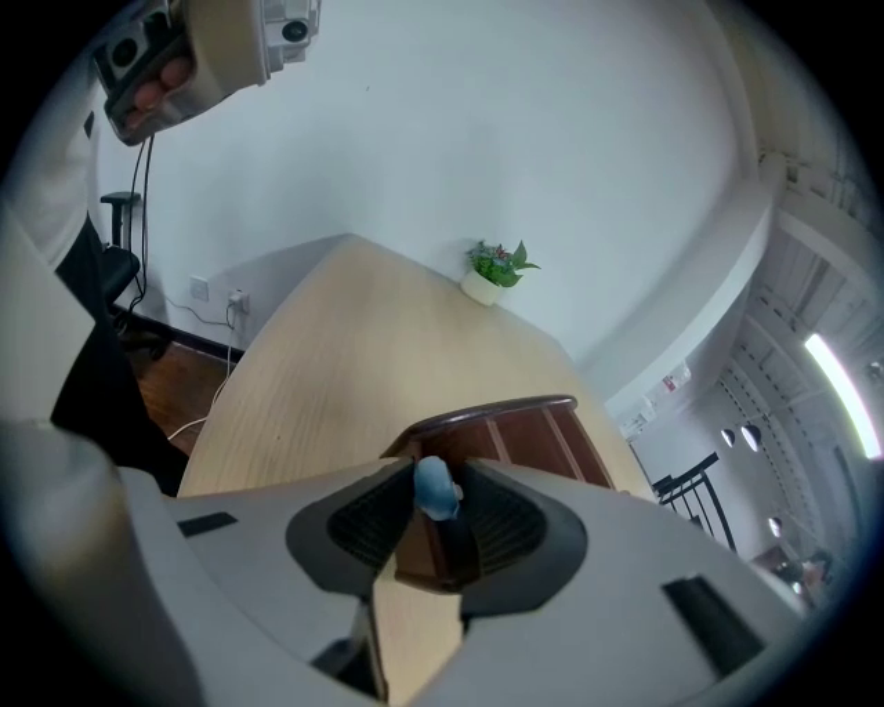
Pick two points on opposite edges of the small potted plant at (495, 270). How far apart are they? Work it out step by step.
Real size ≈ 16.1 cm
Edges: (476, 246), (508, 286)
Size in pixels = √((508 − 476)² + (286 − 246)²) = 51 px
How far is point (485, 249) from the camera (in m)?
0.58
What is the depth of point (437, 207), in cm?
53.3
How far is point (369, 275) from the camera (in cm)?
39.9
